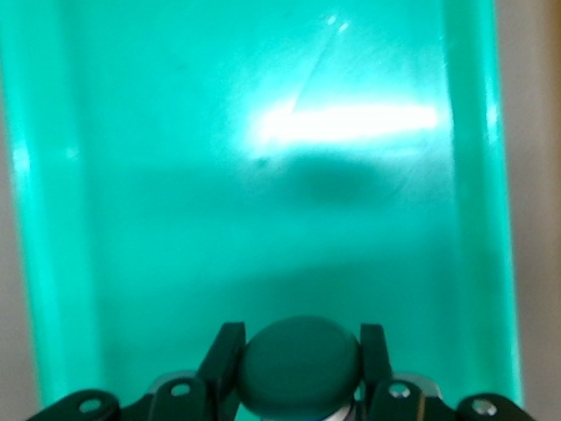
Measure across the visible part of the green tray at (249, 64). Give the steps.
Actual span ~ 25.3 cm
Edges: (9, 139), (501, 137)
Span in the image = sqrt((501 - 9)**2 + (139 - 137)**2) = 492 px
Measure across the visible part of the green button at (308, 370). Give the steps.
Actual span ~ 3.4 cm
Edges: (239, 370), (359, 370)
Span in the image = 359 - 239 = 120 px
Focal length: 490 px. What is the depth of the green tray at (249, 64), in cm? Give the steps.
Distance = focal length * actual span / span in the image = 490 * 25.3 / 492 = 25.2 cm
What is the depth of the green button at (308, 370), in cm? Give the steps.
Distance = focal length * actual span / span in the image = 490 * 3.4 / 120 = 13.9 cm
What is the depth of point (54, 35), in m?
0.263
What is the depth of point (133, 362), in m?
0.274
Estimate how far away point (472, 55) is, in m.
0.247
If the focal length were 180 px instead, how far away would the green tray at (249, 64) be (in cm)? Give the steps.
Distance = focal length * actual span / span in the image = 180 * 25.3 / 492 = 9.3 cm
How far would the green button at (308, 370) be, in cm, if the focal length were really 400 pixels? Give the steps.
Distance = focal length * actual span / span in the image = 400 * 3.4 / 120 = 11.3 cm
